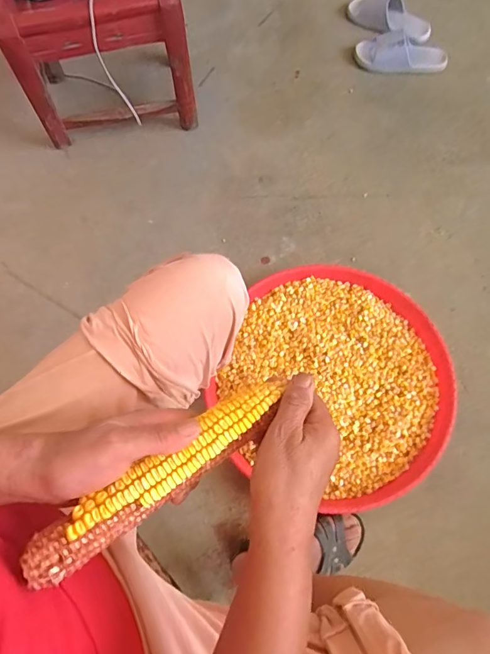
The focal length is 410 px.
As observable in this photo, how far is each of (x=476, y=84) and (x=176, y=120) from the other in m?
0.797

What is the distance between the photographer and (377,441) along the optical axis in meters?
0.749

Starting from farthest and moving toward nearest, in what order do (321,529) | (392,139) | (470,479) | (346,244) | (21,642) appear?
(392,139), (346,244), (470,479), (321,529), (21,642)

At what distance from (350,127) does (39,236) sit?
82.7 cm

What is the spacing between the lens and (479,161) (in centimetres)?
101.4

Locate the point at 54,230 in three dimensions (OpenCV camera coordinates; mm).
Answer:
(-447, -226, 955)

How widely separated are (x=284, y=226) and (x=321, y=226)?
0.086 metres

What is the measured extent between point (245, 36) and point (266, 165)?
524mm

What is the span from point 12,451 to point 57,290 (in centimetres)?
72.1

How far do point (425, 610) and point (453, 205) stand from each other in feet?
2.938

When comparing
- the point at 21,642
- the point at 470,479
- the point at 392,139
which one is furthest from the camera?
the point at 392,139

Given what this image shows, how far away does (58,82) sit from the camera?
3.746 ft

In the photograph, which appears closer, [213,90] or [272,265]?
[272,265]

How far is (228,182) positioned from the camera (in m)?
1.011

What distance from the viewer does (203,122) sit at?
108.7cm

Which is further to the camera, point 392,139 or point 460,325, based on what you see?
point 392,139

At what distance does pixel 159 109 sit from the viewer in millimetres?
1033

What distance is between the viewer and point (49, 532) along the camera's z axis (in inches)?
11.02

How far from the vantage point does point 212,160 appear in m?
1.042

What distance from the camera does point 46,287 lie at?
91.8cm

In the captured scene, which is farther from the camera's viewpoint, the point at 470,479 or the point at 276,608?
the point at 470,479

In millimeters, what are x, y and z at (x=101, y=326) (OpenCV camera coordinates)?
(-145, 0, 410)

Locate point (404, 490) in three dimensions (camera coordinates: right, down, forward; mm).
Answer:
(271, 278, 695)
